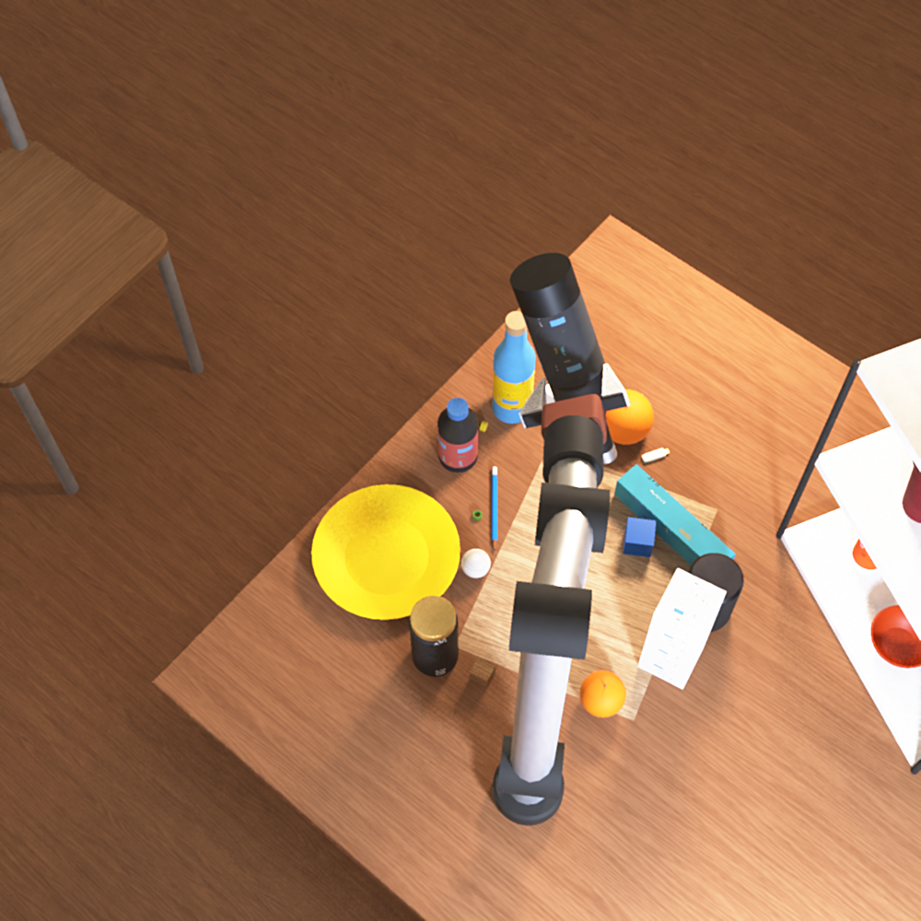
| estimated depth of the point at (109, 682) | 278 cm |
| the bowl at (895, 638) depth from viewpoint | 195 cm |
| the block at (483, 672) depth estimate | 191 cm |
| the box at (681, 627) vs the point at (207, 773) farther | the point at (207, 773) |
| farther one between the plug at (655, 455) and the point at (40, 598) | the point at (40, 598) |
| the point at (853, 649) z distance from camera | 195 cm |
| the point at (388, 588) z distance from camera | 200 cm |
